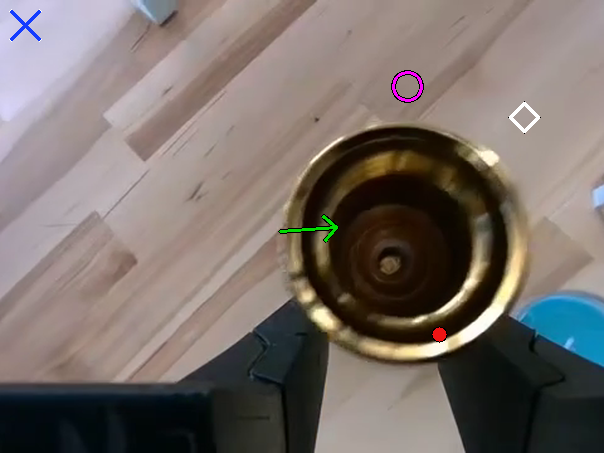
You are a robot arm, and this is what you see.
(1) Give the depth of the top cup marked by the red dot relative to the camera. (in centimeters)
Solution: 5.5
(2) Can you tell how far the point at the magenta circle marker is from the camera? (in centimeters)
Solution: 22.7
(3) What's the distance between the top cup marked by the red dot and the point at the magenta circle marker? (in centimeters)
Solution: 20.1
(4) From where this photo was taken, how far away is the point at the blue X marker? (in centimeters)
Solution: 28.8
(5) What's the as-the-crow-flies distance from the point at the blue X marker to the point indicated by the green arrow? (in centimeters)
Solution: 32.0
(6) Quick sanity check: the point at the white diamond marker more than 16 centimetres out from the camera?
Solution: Yep
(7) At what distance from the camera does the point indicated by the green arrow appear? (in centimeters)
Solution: 6.6
